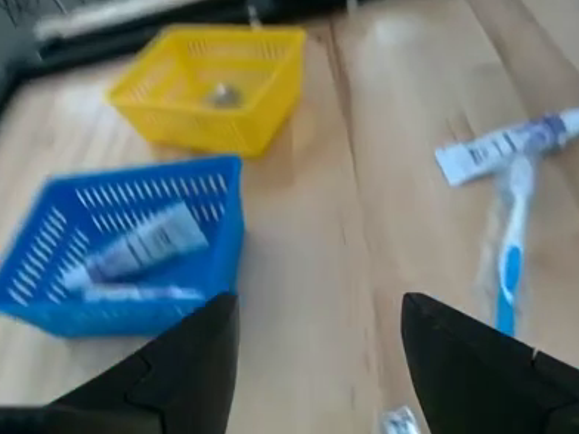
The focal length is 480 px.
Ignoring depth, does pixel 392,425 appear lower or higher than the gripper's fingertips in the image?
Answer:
lower
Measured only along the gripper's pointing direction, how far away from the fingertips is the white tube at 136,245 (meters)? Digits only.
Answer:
0.210
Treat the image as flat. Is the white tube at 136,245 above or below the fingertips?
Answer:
above
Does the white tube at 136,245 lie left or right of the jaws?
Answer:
left
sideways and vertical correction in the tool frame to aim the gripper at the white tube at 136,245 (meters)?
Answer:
left by 0.110; down by 0.064
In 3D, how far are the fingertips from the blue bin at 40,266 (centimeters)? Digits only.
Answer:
27.8
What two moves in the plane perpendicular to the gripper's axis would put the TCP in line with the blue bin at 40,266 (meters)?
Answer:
left by 0.175; down by 0.076
